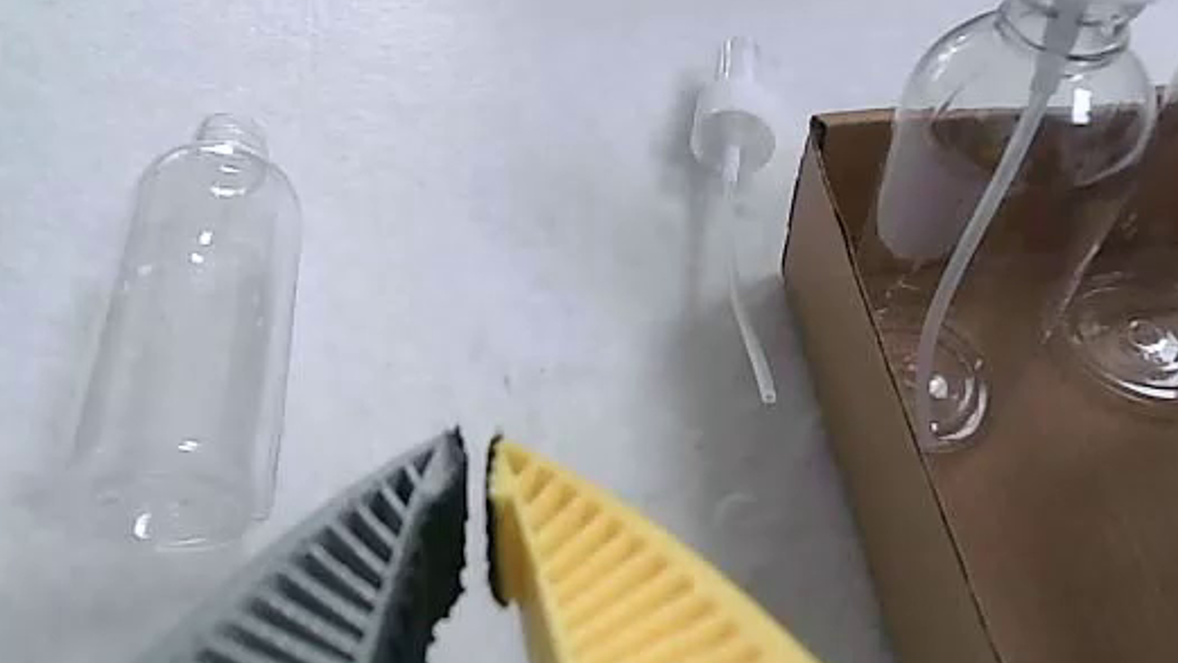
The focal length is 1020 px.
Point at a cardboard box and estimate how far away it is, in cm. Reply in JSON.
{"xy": [1070, 564], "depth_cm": 21.0}
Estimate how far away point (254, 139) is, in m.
0.308
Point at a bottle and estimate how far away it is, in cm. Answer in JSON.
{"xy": [175, 451], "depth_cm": 23.6}
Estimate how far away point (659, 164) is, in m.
0.295
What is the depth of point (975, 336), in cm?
20.9
